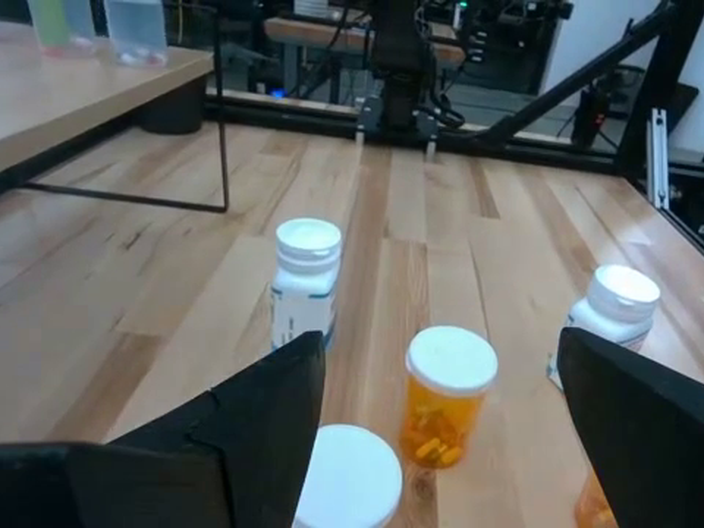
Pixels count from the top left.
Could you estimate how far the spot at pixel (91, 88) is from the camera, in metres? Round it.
Somewhere near 0.28m.
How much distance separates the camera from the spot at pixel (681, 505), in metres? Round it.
0.06m.
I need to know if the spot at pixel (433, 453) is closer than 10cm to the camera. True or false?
false
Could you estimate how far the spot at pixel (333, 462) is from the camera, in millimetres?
It's about 175mm away.
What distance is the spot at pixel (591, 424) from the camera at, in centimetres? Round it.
Around 9cm.
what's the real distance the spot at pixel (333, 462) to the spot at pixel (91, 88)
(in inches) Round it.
Around 10in, point to point.
